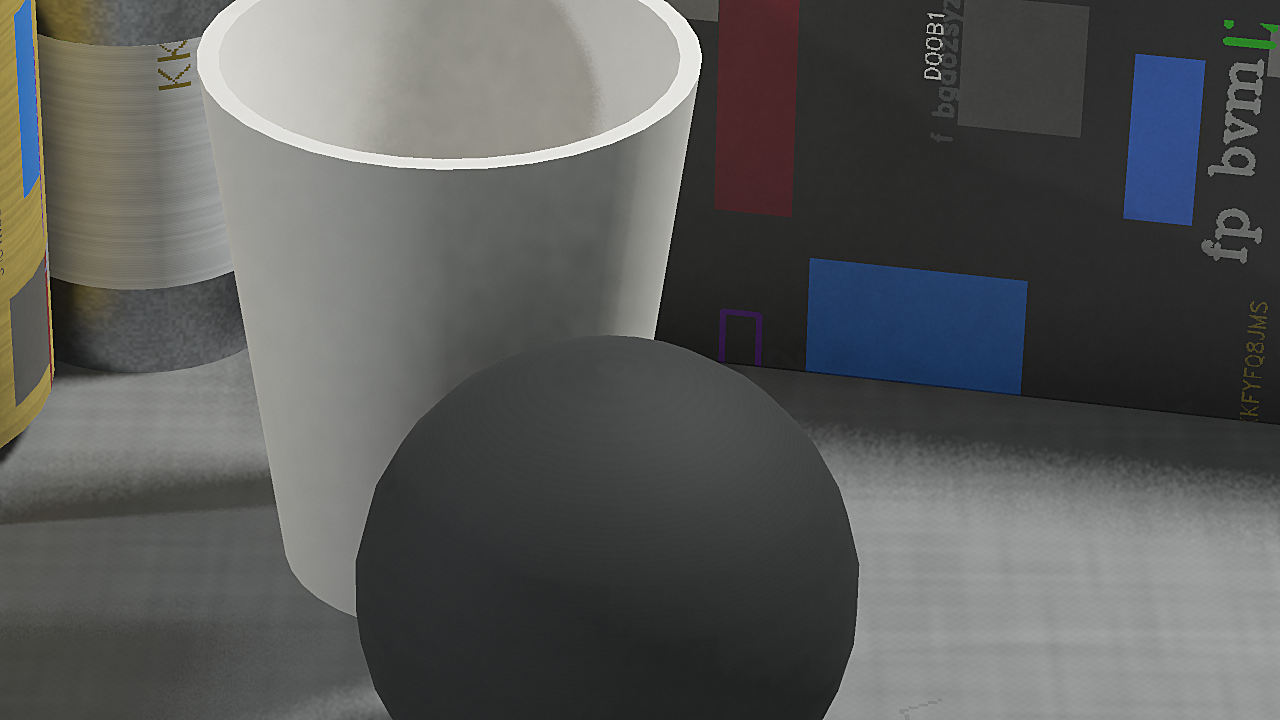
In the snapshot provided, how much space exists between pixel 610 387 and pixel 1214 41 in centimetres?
14.1

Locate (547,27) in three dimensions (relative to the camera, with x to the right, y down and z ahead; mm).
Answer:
(-13, -48, 688)

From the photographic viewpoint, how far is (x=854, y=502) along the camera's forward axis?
0.710m

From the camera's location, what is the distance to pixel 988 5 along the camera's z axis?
0.706 meters

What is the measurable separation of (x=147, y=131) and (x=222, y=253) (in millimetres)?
26

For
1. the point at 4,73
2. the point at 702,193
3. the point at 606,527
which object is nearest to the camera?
the point at 606,527

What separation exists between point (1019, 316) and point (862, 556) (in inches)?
2.20

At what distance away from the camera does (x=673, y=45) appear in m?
0.665

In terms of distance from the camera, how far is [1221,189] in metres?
0.713

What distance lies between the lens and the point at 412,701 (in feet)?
1.995

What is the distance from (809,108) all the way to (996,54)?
0.100 feet

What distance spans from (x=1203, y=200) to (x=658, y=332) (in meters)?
0.090

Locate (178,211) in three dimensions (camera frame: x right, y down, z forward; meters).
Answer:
(-0.071, -0.023, 0.728)

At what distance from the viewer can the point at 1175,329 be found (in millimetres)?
727

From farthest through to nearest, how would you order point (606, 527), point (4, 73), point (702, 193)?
point (702, 193) → point (4, 73) → point (606, 527)

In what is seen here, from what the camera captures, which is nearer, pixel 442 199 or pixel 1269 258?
pixel 442 199

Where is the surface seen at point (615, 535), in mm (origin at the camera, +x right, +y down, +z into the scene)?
(-3, 22, 593)

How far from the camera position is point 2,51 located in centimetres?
68.1

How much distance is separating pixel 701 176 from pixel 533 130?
0.144 ft

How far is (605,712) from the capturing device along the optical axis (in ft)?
1.953

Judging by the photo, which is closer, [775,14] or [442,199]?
[442,199]

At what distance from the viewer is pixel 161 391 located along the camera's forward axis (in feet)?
2.413
